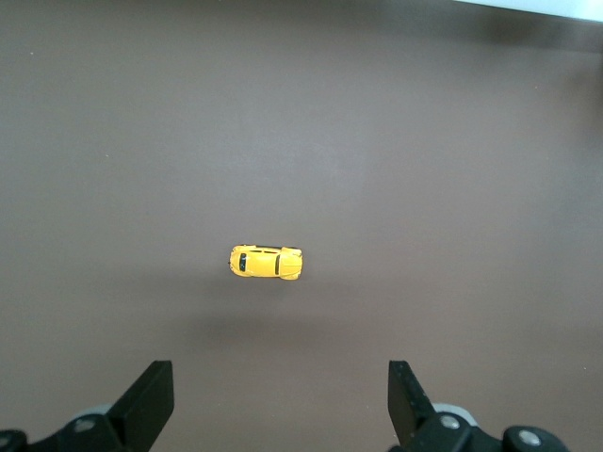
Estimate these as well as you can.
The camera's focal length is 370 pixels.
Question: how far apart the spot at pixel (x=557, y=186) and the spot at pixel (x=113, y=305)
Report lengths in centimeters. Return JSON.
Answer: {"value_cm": 72.4}

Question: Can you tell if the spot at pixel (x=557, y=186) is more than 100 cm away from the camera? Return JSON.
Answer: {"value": false}

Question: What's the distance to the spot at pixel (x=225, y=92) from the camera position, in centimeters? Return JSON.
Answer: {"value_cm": 53.7}

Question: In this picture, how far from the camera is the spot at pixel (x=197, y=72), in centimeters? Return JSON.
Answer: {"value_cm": 53.1}

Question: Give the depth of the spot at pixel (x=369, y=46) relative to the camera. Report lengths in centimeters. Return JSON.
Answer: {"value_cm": 54.9}

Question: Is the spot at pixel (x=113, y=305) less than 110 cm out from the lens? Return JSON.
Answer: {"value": true}

